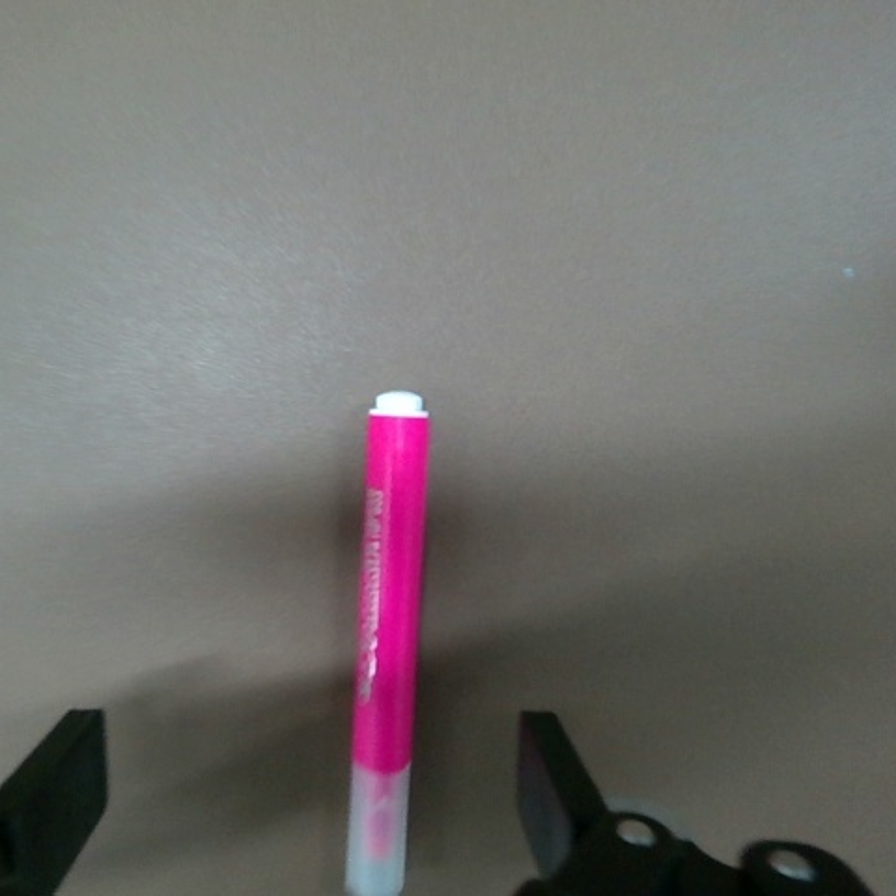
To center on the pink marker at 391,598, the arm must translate right.
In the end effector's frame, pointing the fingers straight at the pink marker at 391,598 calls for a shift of 18 millimetres right and 27 millimetres up.
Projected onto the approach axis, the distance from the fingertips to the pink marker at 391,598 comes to 14 millimetres.
